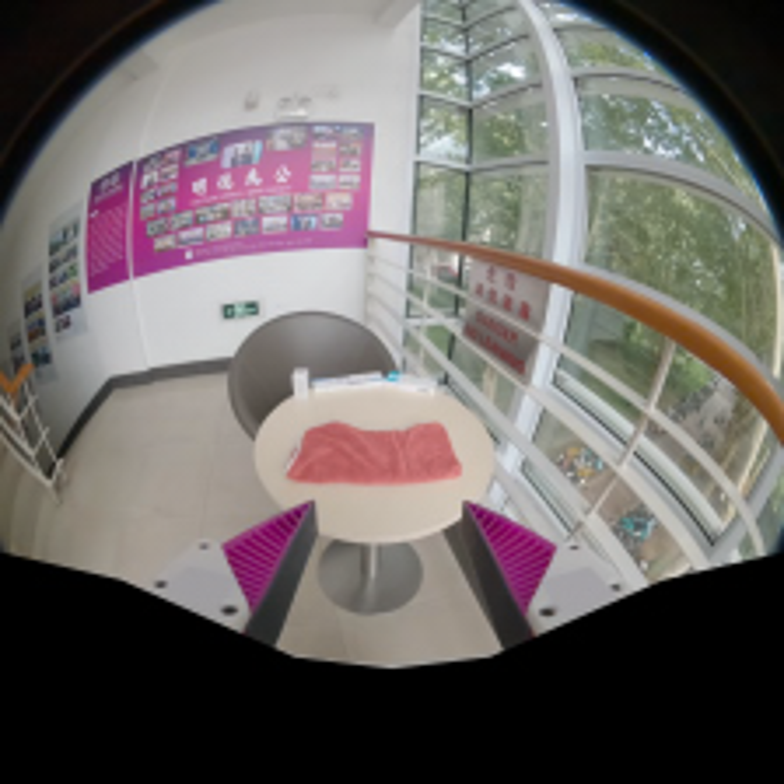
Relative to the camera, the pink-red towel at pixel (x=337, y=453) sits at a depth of 66.7 centimetres.
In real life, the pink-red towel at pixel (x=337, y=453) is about 35.8 centimetres long.
